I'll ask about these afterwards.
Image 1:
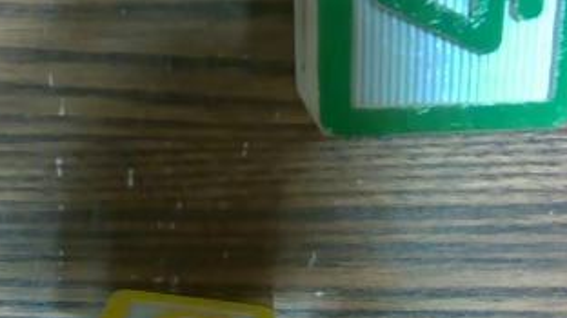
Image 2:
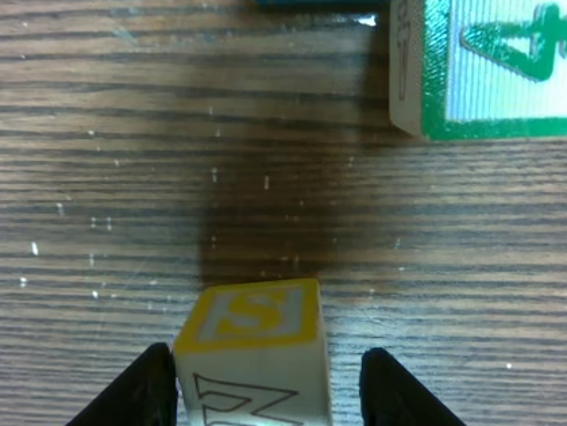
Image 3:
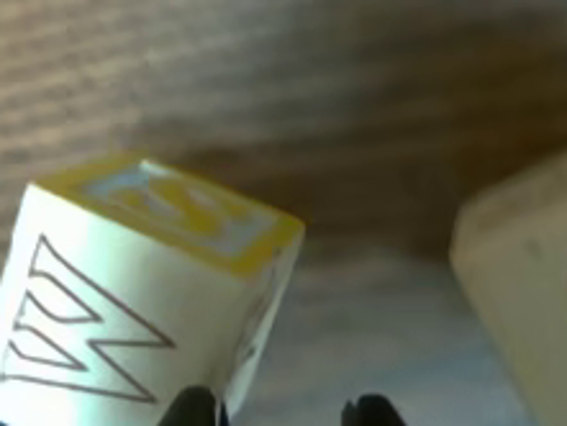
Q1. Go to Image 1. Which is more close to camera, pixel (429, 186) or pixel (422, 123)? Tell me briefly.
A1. Looking at pixel (429, 186) and pixel (422, 123), what sits nearer the lens is pixel (422, 123).

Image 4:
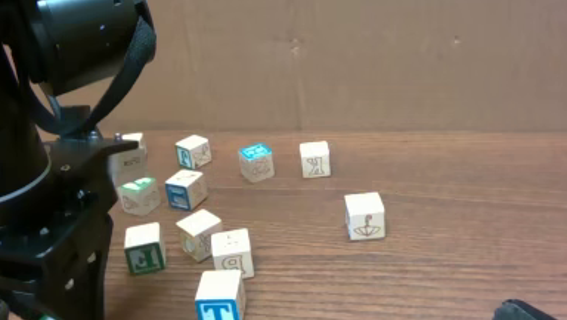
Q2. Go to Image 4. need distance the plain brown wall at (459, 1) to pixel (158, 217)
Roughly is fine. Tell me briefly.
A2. Pixel (158, 217) lies at a distance from the plain brown wall at (459, 1) of about 40 cm.

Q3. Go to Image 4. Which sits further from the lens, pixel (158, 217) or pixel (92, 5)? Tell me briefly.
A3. Out of pixel (92, 5) and pixel (158, 217), the one further from the camera is pixel (158, 217).

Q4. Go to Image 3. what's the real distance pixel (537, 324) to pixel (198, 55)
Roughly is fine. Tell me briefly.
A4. The distance separating pixel (537, 324) and pixel (198, 55) is roughly 6 cm.

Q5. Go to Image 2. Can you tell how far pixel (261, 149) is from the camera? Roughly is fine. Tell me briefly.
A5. Seen from the camera, pixel (261, 149) lies at a depth of 10 cm.

